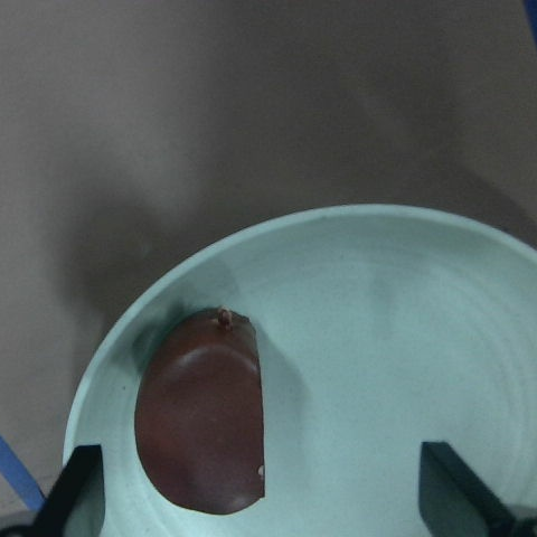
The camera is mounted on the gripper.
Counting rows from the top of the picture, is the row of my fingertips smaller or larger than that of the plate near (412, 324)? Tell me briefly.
The row number is larger for the fingertips.
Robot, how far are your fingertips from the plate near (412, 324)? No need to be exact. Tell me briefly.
Roughly 8 centimetres.
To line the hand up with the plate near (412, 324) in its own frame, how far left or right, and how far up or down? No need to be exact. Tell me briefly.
Go 6 centimetres to the right and 3 centimetres up.
